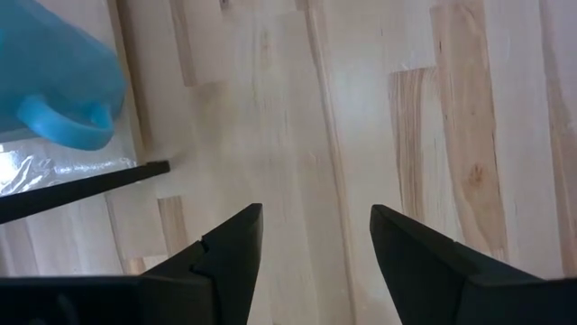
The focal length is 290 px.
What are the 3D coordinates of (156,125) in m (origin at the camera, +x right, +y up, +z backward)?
(-0.122, 0.035, -0.263)

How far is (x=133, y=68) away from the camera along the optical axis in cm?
25.9

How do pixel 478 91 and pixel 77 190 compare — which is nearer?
pixel 77 190

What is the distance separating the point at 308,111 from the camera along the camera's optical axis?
25.5 centimetres

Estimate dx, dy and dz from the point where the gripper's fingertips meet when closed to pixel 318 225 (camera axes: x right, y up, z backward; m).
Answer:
(0.015, -0.035, -0.154)

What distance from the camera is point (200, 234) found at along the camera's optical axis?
0.886 ft

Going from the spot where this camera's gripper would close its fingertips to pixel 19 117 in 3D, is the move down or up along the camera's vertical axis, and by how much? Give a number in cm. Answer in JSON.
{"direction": "up", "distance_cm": 4.1}

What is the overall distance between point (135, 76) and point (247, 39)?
10.6 centimetres

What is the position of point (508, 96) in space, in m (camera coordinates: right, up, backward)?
(0.185, 0.059, -0.245)

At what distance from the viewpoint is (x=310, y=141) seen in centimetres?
25.7

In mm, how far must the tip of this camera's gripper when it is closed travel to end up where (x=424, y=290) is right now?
46

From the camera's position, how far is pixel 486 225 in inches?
10.06

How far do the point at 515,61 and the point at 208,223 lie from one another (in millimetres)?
301

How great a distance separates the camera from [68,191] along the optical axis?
0.151 metres

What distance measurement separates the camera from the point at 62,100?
0.156m

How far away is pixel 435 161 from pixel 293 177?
0.124 meters

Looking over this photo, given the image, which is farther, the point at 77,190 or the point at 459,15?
the point at 459,15

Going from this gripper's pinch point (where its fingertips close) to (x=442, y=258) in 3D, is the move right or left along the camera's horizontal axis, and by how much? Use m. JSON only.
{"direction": "right", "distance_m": 0.024}

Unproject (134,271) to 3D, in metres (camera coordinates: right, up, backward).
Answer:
(-0.149, -0.101, -0.276)

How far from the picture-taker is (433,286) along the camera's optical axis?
0.068 metres

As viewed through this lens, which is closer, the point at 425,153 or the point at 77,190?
the point at 77,190

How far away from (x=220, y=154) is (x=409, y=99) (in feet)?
0.566

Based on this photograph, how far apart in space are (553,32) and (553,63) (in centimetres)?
2.5

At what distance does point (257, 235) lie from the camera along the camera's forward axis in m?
0.092

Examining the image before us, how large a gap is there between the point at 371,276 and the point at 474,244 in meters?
0.095
